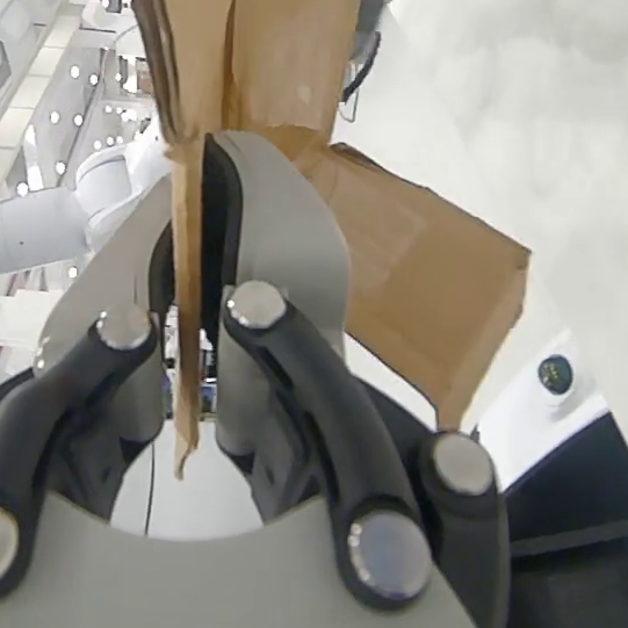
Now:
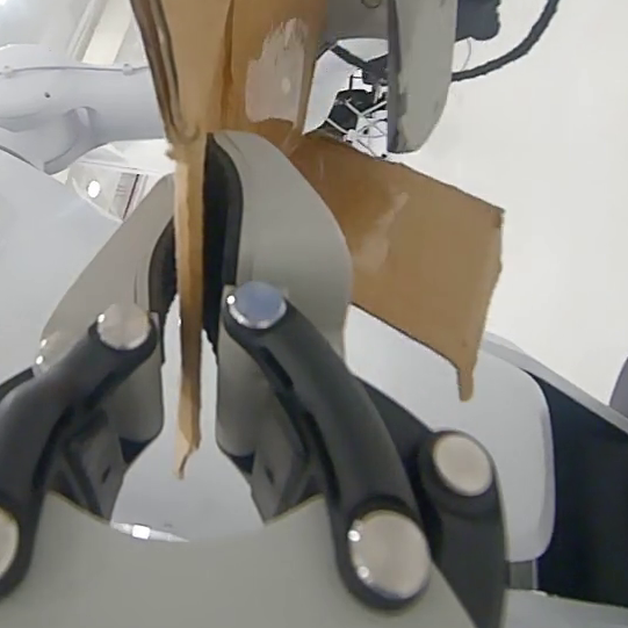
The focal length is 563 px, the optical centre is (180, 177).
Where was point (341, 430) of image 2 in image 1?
on the gripper
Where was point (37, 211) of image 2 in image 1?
out of view
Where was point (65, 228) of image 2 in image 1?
out of view
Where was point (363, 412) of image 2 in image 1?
on the gripper
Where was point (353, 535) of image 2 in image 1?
on the gripper
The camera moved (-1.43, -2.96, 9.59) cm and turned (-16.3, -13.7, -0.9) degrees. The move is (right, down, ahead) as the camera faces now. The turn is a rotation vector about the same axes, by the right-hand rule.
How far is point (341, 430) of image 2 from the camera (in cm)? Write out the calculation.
Same point in image 1: it moves with the camera, so can't triangulate
Estimated depth ≈ 7.0 cm
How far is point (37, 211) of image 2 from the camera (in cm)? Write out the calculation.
Same point in image 1: out of view, so can't triangulate
Estimated depth ≈ 44.1 cm
